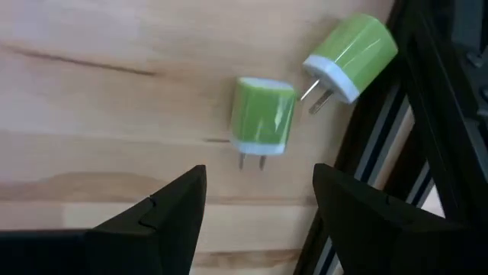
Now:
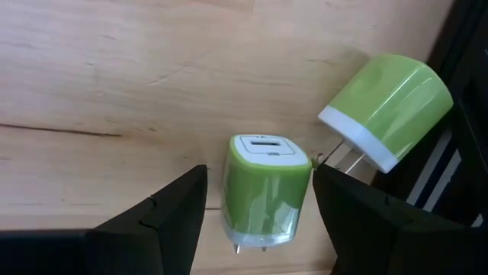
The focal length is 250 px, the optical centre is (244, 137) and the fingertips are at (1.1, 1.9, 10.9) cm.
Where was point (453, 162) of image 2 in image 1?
[404, 106]
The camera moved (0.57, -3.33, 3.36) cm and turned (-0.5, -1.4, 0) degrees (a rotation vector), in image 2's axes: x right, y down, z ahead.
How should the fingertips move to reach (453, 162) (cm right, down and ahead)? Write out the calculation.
Same point in image 1: (404, 106)
Lens distortion: small
Corrected for the turn = (404, 106) rotated by (0.5, 1.4, 0) degrees = (413, 103)
Disparity in y = 103 - 162 = -59 px
Pixels from centre = 103 - 137 = -34 px
Depth = (focal length * move down - pixels from centre * move ahead) / disparity = (250 * (-3.33) - (-34) * 3.36) / (-59) = (-832.5 - (-114.24)) / (-59) = -718.26 / (-59) = 12.2 cm
Right of the camera ≈ 10.4 cm
Down from the camera ≈ 1.2 cm
Offset = (right, down, depth) - fingertips = (10.4, 1.2, 12.2) - (1.1, 1.9, 10.9) = (9.3, -0.7, 1.3) cm
If I closed now, would that point be between the fingertips? no
